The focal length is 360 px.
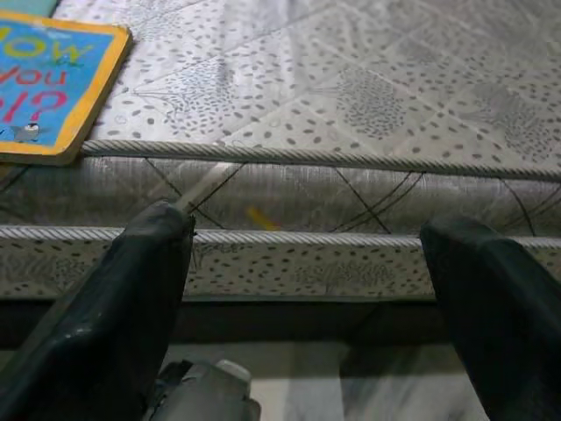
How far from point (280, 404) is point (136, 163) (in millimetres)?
451

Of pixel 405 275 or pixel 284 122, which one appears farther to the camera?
pixel 405 275

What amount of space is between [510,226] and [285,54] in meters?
0.266

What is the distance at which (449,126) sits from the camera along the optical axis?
32.4cm

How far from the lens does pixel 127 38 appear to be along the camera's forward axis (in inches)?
13.24

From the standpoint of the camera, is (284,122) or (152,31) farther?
(152,31)

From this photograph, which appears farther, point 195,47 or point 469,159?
point 195,47

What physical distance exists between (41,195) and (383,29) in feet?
1.295

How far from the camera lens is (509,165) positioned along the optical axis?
307 mm

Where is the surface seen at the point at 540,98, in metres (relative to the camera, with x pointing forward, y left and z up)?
(0.375, -0.271, 0.115)

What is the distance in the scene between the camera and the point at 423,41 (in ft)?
1.368

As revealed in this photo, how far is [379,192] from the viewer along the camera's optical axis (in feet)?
0.934

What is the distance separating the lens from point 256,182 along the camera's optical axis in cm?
27.2

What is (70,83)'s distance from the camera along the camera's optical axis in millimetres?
283

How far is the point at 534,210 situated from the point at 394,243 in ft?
0.411

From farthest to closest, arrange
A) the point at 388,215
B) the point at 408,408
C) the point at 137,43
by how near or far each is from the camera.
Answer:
the point at 408,408 > the point at 137,43 > the point at 388,215

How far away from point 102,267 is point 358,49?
0.390 metres

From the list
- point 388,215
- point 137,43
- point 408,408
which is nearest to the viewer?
point 388,215

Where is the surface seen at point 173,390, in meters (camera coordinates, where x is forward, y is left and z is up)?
(0.225, 0.068, -0.115)

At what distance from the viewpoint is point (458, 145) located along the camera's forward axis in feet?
1.020

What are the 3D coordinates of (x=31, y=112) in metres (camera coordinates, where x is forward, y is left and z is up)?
(0.256, 0.180, 0.069)

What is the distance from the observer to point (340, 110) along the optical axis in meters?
0.316

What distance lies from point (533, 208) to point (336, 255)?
0.571 ft
